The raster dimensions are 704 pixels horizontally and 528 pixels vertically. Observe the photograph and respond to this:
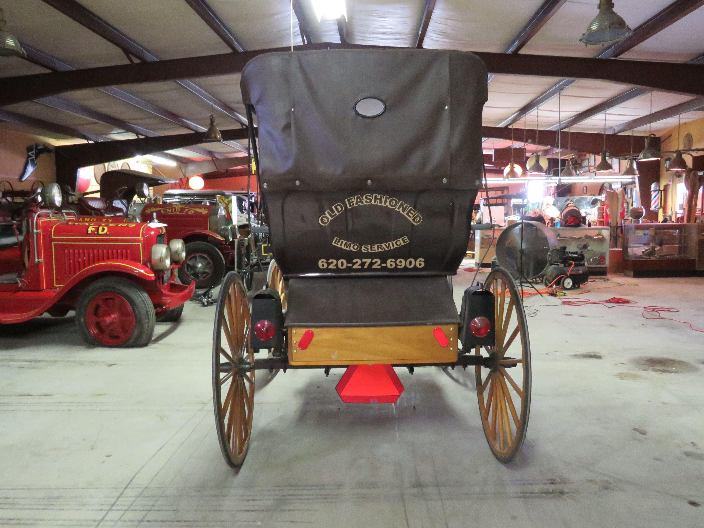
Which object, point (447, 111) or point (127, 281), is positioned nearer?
point (447, 111)

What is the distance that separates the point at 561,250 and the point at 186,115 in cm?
894

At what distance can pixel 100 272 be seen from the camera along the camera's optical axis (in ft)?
14.7

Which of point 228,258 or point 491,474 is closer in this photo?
point 491,474

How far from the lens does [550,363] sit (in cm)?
382

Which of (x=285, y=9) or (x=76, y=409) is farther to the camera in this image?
(x=285, y=9)

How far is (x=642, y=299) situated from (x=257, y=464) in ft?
21.7

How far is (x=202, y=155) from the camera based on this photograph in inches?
700

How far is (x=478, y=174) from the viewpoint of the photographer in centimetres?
226

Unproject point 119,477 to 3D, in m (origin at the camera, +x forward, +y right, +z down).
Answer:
(2.15, -1.10, 1.01)

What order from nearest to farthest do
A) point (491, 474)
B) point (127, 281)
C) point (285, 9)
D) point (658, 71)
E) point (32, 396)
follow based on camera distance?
point (491, 474)
point (32, 396)
point (127, 281)
point (285, 9)
point (658, 71)

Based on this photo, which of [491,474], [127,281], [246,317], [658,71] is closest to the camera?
[491,474]

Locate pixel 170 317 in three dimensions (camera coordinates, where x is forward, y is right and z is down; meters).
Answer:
(5.46, -2.19, 0.64)

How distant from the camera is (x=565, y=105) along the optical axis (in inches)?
403

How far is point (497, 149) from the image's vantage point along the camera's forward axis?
16995 mm

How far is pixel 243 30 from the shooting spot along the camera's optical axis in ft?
21.8

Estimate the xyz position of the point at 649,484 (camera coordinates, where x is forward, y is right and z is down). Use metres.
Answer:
(2.07, 1.35, 1.01)

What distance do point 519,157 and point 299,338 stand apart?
16.3m

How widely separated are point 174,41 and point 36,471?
638 centimetres

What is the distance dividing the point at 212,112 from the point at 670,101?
402 inches

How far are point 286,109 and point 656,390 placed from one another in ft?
10.3

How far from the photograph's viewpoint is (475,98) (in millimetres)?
2210

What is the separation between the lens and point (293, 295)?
2.45m
